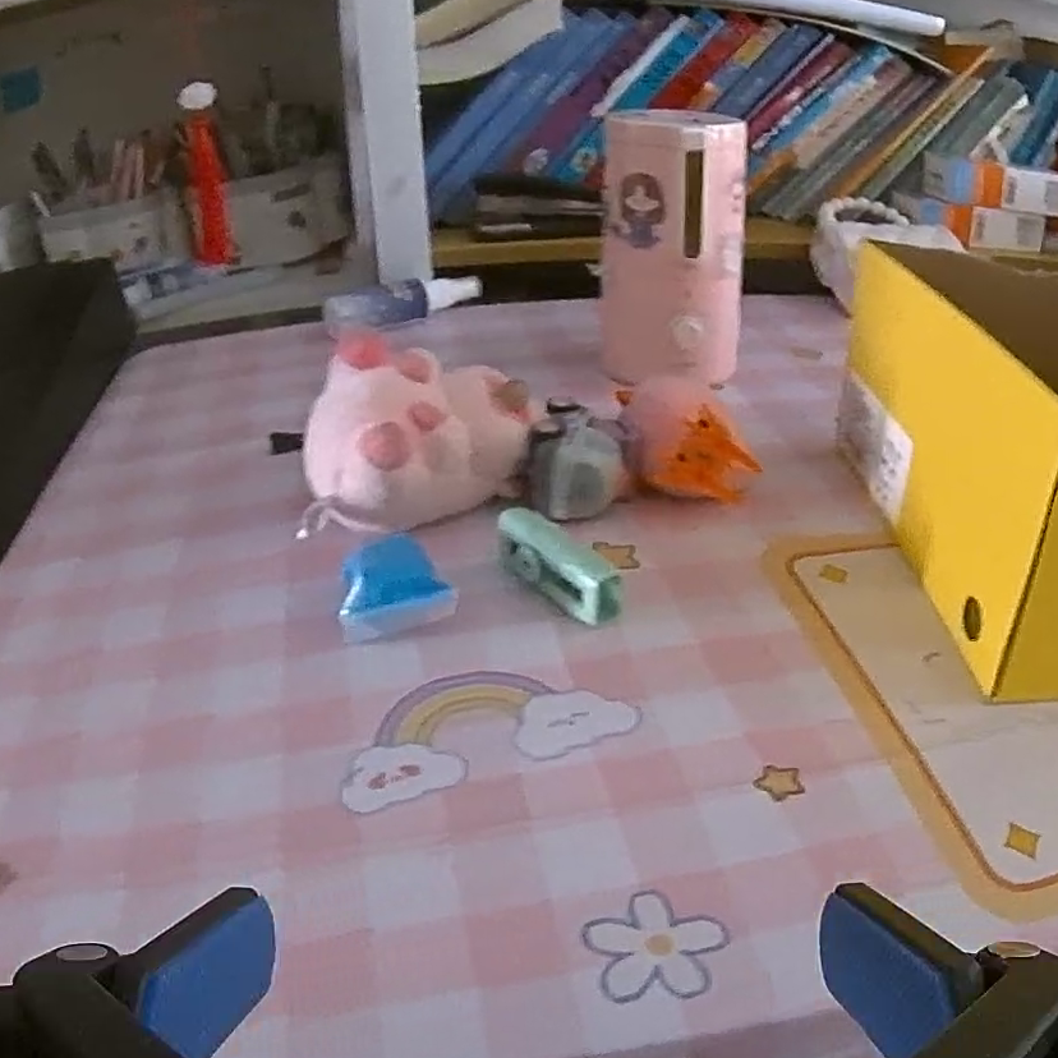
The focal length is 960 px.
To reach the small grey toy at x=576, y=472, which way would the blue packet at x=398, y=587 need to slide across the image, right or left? Right.
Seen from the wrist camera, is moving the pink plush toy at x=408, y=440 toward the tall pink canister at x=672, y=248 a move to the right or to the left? Right.
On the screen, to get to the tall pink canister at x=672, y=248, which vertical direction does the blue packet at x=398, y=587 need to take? Up.
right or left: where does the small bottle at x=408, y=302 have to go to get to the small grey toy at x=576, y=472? Right.
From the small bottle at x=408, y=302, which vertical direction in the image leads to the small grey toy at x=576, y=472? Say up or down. Down.
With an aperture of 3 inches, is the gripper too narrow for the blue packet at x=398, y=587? No.
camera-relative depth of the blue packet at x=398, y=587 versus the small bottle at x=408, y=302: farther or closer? Closer.
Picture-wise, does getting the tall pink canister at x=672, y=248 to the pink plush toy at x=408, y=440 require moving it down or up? Down.
